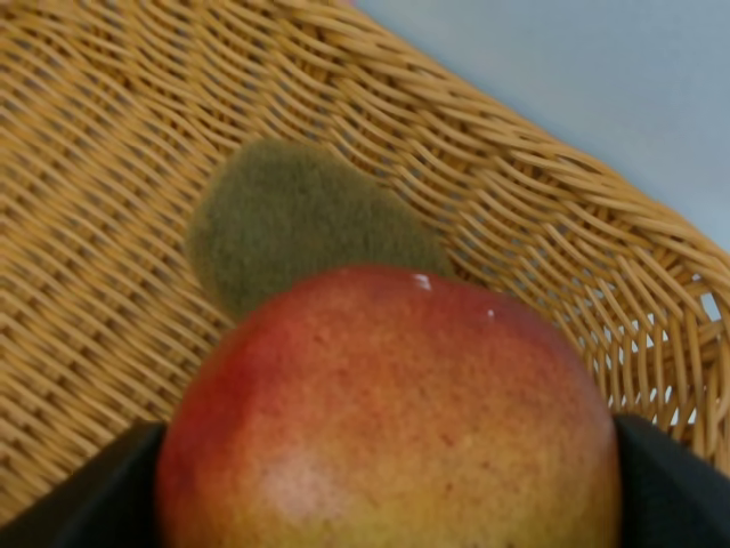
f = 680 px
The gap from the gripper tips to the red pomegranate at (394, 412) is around 34 mm.
